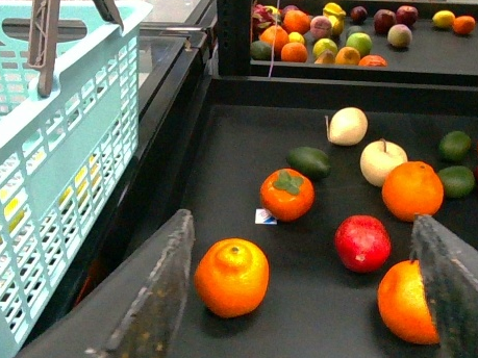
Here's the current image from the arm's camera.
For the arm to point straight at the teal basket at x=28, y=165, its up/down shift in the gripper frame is 94 mm down.
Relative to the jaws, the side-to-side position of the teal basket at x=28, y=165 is 176 mm left.
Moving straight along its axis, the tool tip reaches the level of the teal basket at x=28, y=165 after 167 mm.
